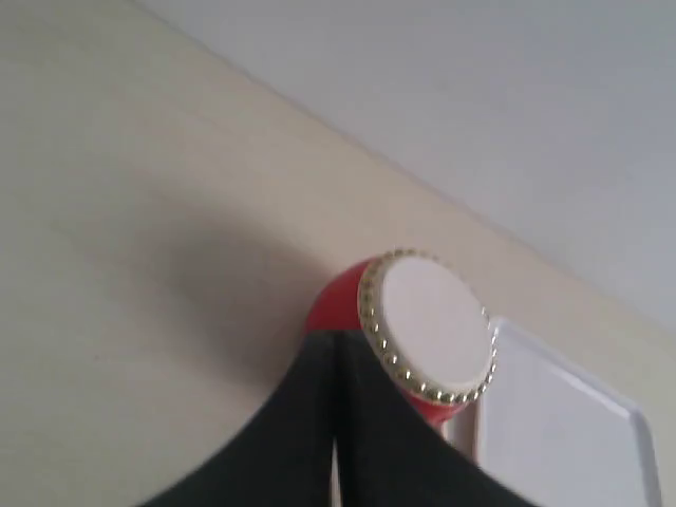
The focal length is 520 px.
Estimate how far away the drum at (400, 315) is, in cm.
36.1
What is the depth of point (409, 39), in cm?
50.9
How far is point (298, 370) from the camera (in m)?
0.095
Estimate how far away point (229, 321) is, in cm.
40.2
